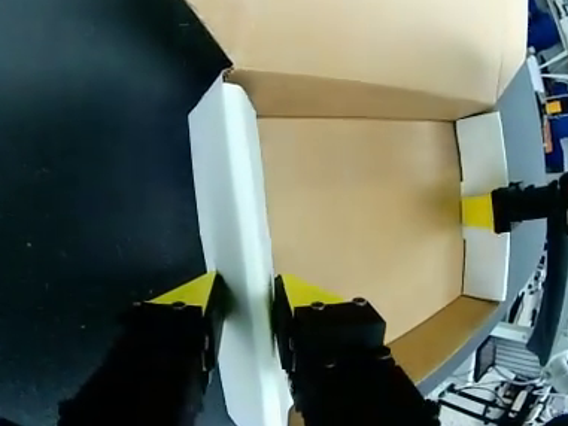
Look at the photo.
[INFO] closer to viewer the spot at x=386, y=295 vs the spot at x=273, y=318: The spot at x=273, y=318
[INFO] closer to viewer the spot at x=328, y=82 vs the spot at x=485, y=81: The spot at x=328, y=82
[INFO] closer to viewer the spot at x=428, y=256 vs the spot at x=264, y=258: The spot at x=264, y=258
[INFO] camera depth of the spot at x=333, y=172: 14.7 cm
